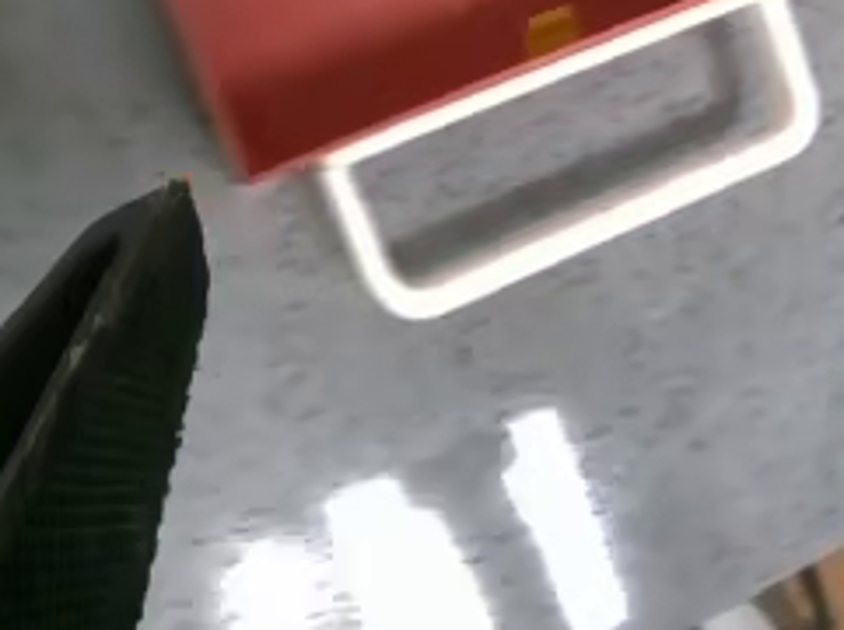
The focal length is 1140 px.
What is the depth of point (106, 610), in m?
0.092
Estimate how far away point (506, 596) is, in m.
0.363
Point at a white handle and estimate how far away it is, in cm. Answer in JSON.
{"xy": [621, 211], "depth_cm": 33.0}
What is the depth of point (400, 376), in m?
0.351
